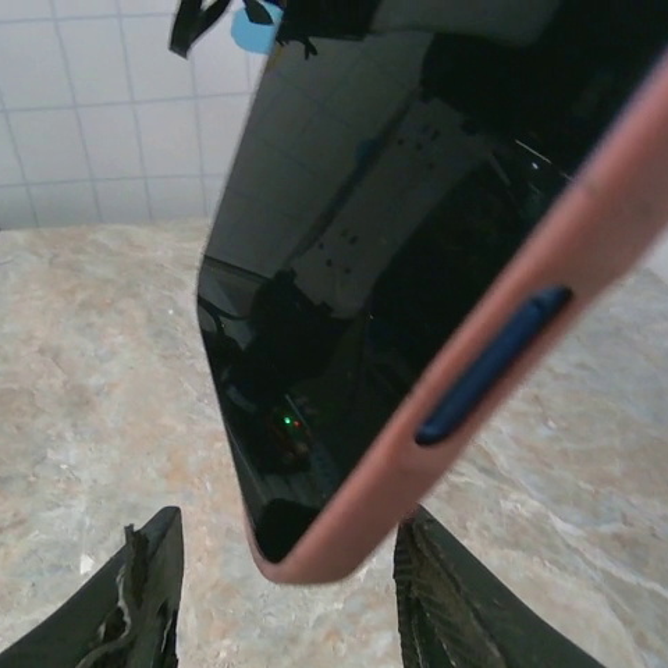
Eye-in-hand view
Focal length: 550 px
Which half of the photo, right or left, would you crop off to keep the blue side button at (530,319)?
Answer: left
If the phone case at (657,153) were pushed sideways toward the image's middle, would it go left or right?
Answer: left
